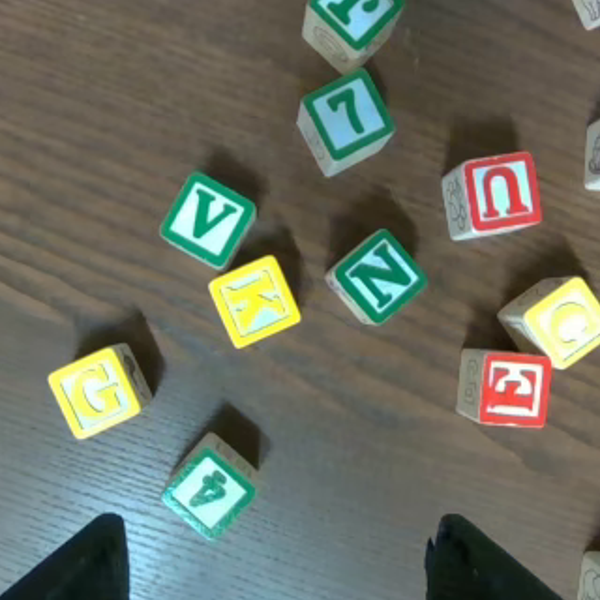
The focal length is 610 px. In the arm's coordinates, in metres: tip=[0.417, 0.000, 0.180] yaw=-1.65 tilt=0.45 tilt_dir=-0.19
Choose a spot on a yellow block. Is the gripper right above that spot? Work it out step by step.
Yellow block: pixel (252, 293)
Spot straight below the gripper: (250, 404)
Error right in the picture ~ 0.000 m
Error up in the picture ~ 0.049 m
Picture right, in the arm's axes = (cos(yaw), sin(yaw)) = (cos(-1.65), sin(-1.65)) = (-0.079, -0.997)
Picture up, in the arm's axes = (-sin(yaw), cos(yaw)) = (0.997, -0.079)
Move = error right * picture right + error up * picture up = 0.000 * (-0.079, -0.997) + 0.049 * (0.997, -0.079) = (0.049, -0.004) m
Goal = tip + move = (0.417, 0.000) + (0.049, -0.004) = (0.466, -0.004) m
Distance to move = sqrt(0.049**2 + (-0.004)**2) = 0.049 m
Lined up (within 0.02 m)? 0.049 >= 0.02, so no
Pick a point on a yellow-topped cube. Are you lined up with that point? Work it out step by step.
Yellow-topped cube: pixel (102, 389)
Spot straight below the gripper: (250, 404)
Error right in the picture ~ -0.061 m
Error up in the picture ~ 0.009 m
Picture right, in the arm's axes = (cos(yaw), sin(yaw)) = (cos(-1.65), sin(-1.65)) = (-0.079, -0.997)
Picture up, in the arm's axes = (-sin(yaw), cos(yaw)) = (0.997, -0.079)
Move = error right * picture right + error up * picture up = -0.061 * (-0.079, -0.997) + 0.009 * (0.997, -0.079) = (0.014, 0.060) m
Goal = tip + move = (0.417, 0.000) + (0.014, 0.060) = (0.431, 0.060) m
Distance to move = sqrt(0.014**2 + 0.060**2) = 0.062 m
Lined up (within 0.02 m)? 0.062 >= 0.02, so no
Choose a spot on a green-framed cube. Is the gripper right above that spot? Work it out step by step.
Green-framed cube: pixel (214, 212)
Spot straight below the gripper: (250, 404)
Error right in the picture ~ -0.016 m
Error up in the picture ~ 0.082 m
Picture right, in the arm's axes = (cos(yaw), sin(yaw)) = (cos(-1.65), sin(-1.65)) = (-0.079, -0.997)
Picture up, in the arm's axes = (-sin(yaw), cos(yaw)) = (0.997, -0.079)
Move = error right * picture right + error up * picture up = -0.016 * (-0.079, -0.997) + 0.082 * (0.997, -0.079) = (0.083, 0.009) m
Goal = tip + move = (0.417, 0.000) + (0.083, 0.009) = (0.500, 0.009) m
Distance to move = sqrt(0.083**2 + 0.009**2) = 0.083 m
Lined up (within 0.02 m)? 0.083 >= 0.02, so no
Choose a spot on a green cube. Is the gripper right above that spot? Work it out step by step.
Green cube: pixel (347, 126)
Spot straight below the gripper: (250, 404)
Error right in the picture ~ 0.038 m
Error up in the picture ~ 0.117 m
Picture right, in the arm's axes = (cos(yaw), sin(yaw)) = (cos(-1.65), sin(-1.65)) = (-0.079, -0.997)
Picture up, in the arm's axes = (-sin(yaw), cos(yaw)) = (0.997, -0.079)
Move = error right * picture right + error up * picture up = 0.038 * (-0.079, -0.997) + 0.117 * (0.997, -0.079) = (0.114, -0.047) m
Goal = tip + move = (0.417, 0.000) + (0.114, -0.047) = (0.531, -0.047) m
Distance to move = sqrt(0.114**2 + (-0.047)**2) = 0.123 m
Lined up (within 0.02 m)? 0.123 >= 0.02, so no
